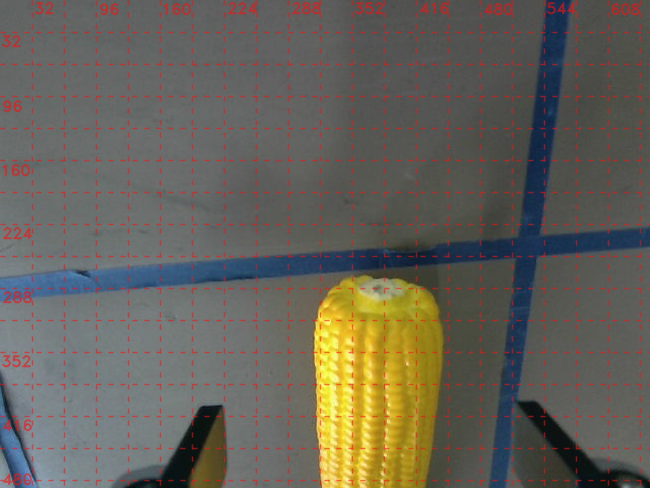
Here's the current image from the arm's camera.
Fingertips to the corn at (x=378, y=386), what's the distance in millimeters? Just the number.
13
